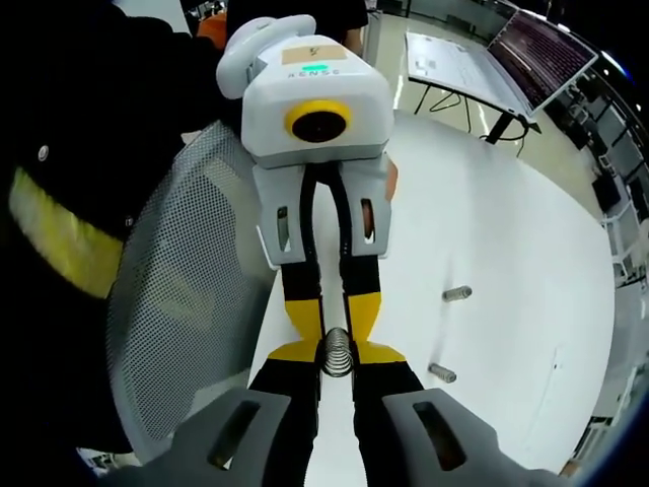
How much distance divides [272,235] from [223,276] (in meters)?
0.151

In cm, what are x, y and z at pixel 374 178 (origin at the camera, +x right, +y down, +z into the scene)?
(2.5, -4.1, 12.0)

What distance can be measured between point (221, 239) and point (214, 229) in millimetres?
16

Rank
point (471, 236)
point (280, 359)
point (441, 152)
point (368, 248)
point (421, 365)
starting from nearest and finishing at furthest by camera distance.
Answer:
point (280, 359), point (368, 248), point (421, 365), point (471, 236), point (441, 152)

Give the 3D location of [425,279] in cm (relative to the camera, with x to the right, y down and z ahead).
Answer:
(12.9, 4.4, 27.9)

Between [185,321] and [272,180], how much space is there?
0.193 metres

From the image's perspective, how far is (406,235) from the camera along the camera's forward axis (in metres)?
0.299

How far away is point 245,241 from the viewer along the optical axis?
0.257 m

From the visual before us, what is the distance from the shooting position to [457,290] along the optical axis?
23.2 cm

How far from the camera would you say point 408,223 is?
305 millimetres

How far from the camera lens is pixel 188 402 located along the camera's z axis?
0.176m

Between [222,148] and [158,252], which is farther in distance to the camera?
[222,148]

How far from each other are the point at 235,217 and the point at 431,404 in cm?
25.2

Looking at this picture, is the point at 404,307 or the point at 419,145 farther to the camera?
the point at 419,145

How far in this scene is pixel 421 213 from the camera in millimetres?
310

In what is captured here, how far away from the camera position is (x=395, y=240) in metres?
0.297

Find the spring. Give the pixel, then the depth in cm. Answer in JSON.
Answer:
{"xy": [338, 352], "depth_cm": 11.1}

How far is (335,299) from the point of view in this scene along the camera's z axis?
27.3cm
